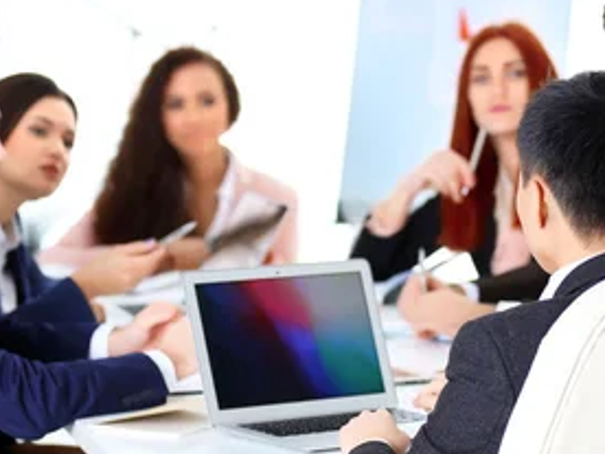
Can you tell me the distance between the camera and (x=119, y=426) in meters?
2.53

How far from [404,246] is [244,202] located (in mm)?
517

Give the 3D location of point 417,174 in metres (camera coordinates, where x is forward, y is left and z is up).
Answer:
(4.72, -0.32, 0.15)

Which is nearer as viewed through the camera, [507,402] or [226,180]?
[507,402]

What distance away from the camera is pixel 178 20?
706 centimetres

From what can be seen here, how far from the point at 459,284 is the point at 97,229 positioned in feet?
4.87

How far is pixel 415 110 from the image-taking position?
5.27m

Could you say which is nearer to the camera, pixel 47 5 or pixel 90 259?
pixel 90 259

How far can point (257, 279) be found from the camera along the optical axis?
8.47 feet

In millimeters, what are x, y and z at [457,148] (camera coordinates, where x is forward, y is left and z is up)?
(4588, -420, 215)

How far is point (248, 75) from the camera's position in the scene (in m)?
6.94

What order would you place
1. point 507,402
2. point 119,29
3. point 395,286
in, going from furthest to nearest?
1. point 119,29
2. point 395,286
3. point 507,402

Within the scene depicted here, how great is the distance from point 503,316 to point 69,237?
344cm

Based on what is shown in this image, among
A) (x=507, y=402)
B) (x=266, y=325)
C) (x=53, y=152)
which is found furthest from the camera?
(x=53, y=152)

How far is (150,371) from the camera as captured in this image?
2616 mm

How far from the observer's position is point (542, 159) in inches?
70.5

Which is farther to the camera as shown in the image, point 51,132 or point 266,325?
point 51,132

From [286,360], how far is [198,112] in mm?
2345

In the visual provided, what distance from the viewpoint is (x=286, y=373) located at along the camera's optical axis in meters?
2.56

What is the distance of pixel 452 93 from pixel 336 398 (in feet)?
9.18

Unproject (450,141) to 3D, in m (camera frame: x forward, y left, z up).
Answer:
(4.86, -0.43, 0.25)

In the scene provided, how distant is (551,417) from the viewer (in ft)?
5.01

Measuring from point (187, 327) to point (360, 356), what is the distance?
291mm
